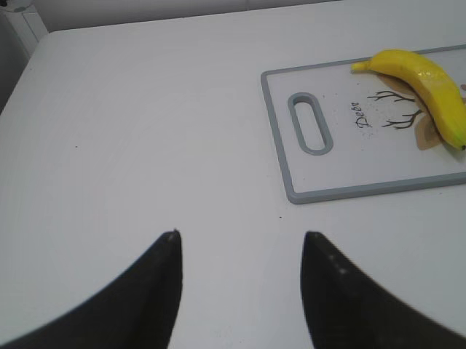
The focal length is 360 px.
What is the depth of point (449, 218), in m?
0.36
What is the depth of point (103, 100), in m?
0.53
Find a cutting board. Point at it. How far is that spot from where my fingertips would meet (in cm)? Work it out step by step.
Where the fingertips would meet: pixel (241, 260), depth ≈ 12.0 cm
Cutting board: pixel (348, 142), depth ≈ 42.9 cm
Ahead = object depth − fingertip depth = 42.9 − 12.0 = 30.9 cm
Right of the fingertips ≈ 13.4 cm
Down from the fingertips ≈ -5.9 cm
Total distance = √(ahead² + right² + down²) = √(30.9² + 13.4² + (-5.9)²) = 34.2 cm
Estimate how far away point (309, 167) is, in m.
0.41
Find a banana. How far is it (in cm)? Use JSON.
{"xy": [439, 92], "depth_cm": 42.4}
